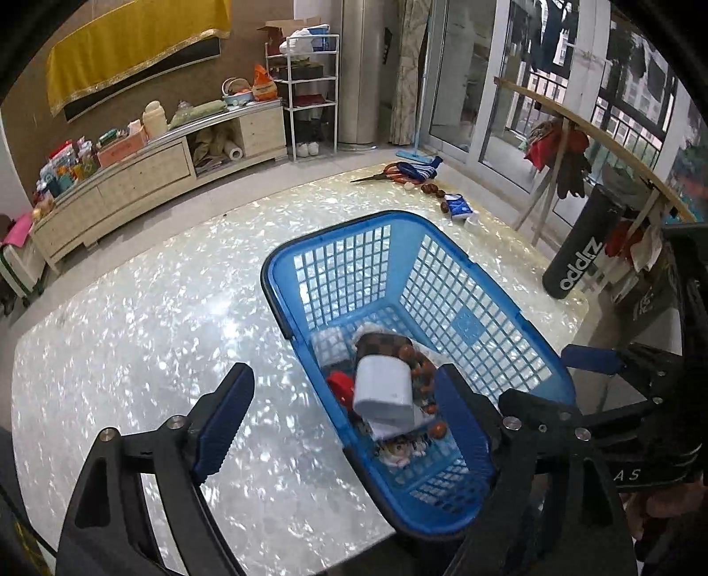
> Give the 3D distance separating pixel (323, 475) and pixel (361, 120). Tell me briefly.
Pixel (323, 475) and pixel (361, 120) are 6.5 feet apart.
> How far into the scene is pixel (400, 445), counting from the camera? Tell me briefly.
The camera depth at pixel (400, 445) is 0.8 feet.
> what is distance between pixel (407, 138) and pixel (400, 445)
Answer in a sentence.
The segment joining pixel (407, 138) and pixel (400, 445) has a length of 6.8 feet.
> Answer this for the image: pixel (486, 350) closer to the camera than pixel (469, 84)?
Yes
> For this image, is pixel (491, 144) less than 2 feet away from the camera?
No
